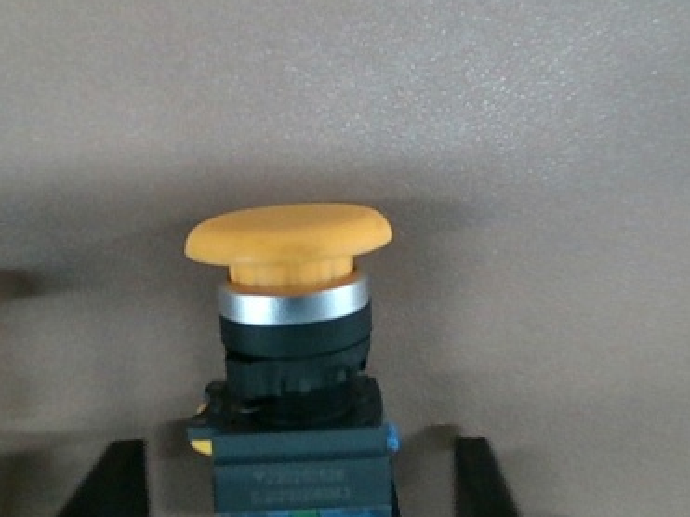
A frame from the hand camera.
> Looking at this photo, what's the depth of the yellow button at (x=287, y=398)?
Approx. 0.139 metres
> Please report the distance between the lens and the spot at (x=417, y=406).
Approx. 0.162 metres
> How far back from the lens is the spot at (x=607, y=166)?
Approx. 0.155 metres
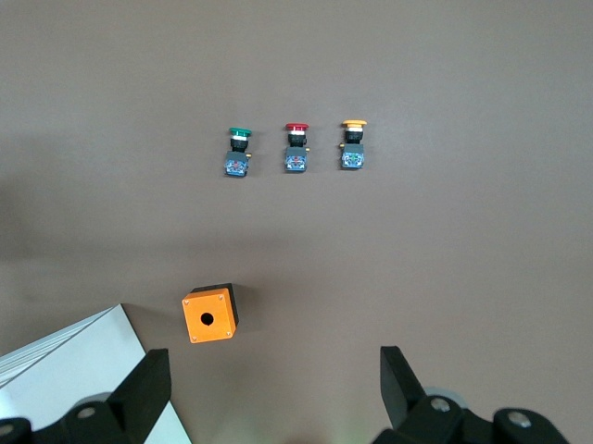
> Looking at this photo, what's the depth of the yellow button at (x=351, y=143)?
Approx. 0.592 metres
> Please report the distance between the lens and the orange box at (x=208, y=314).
Approx. 0.602 metres
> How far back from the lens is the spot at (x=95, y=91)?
Approx. 0.607 metres
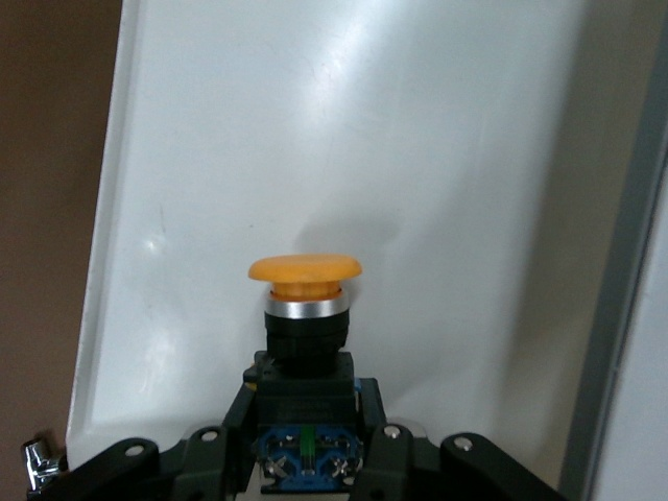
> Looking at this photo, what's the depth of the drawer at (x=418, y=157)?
Approx. 0.167 metres
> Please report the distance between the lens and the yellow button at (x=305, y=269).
Approx. 0.133 metres
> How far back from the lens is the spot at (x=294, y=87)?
Approx. 0.166 metres
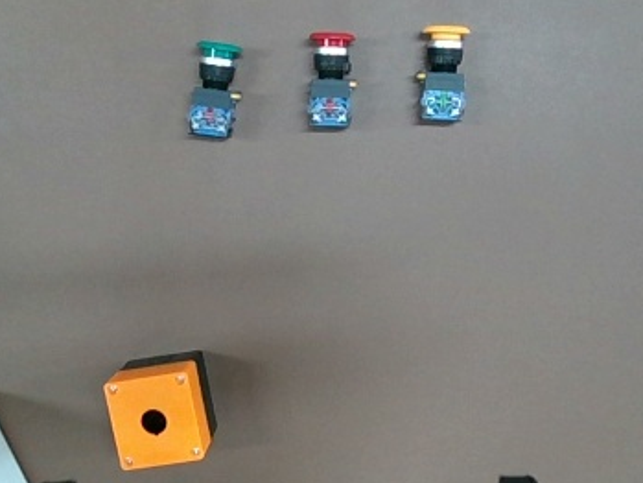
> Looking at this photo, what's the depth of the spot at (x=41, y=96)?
Approx. 0.624 metres
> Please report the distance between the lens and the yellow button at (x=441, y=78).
Approx. 0.582 metres
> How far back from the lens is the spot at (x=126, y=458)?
Approx. 0.605 metres
